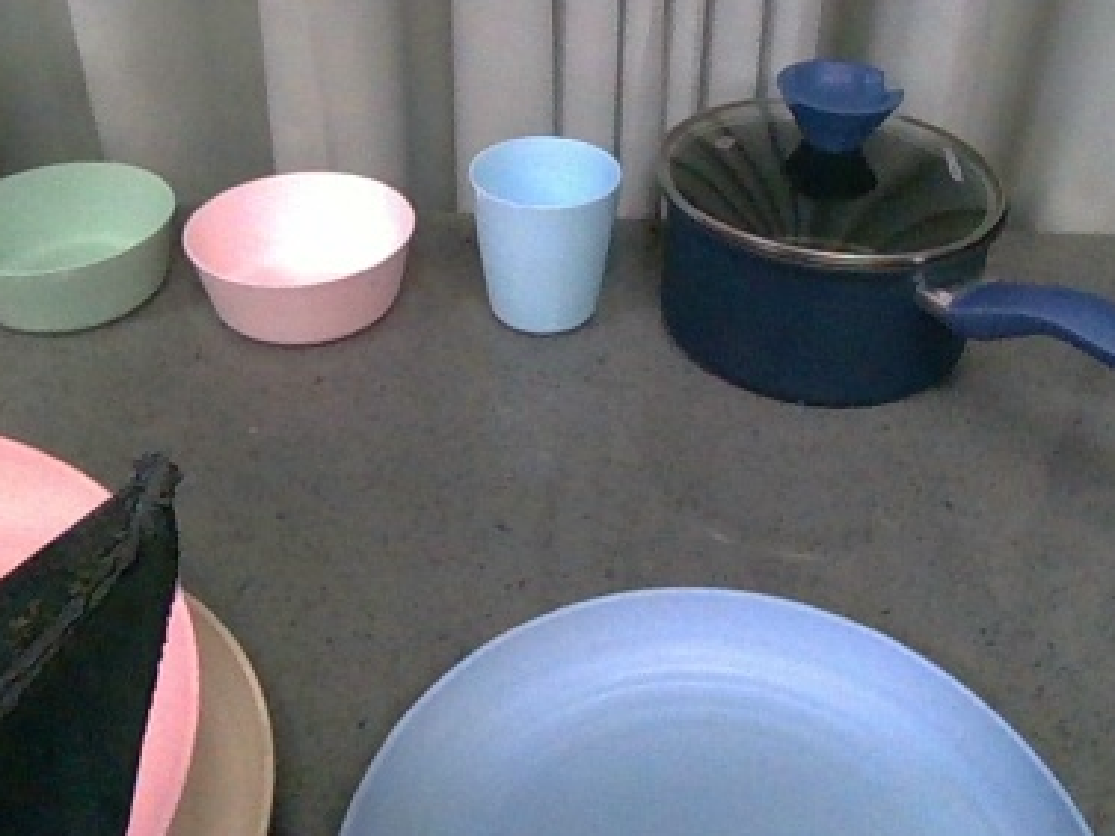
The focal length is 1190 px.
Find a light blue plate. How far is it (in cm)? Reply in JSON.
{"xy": [662, 766], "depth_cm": 38.5}
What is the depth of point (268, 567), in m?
0.46
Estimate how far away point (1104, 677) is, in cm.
42.7
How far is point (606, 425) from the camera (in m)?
0.55
